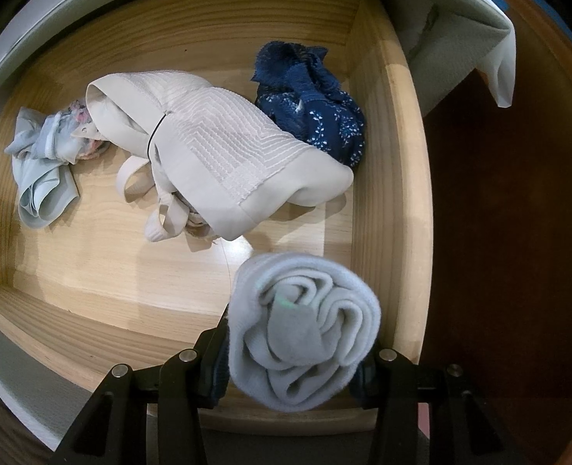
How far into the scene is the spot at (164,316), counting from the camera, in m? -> Approximately 0.165 m.
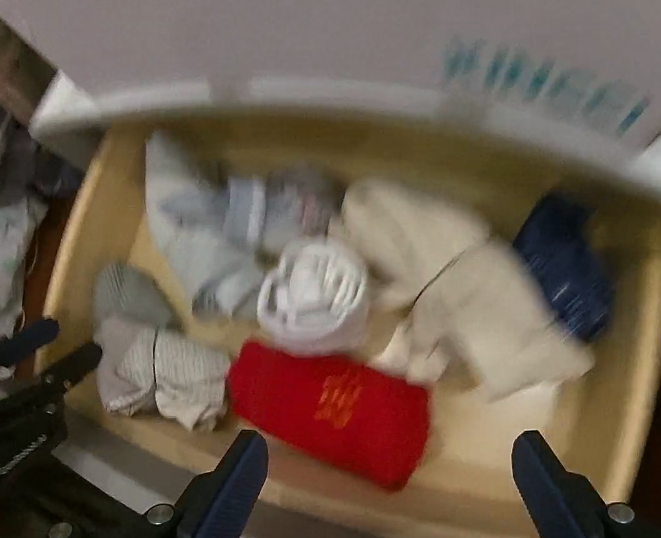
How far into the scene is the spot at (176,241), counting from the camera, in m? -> Approximately 0.248 m.
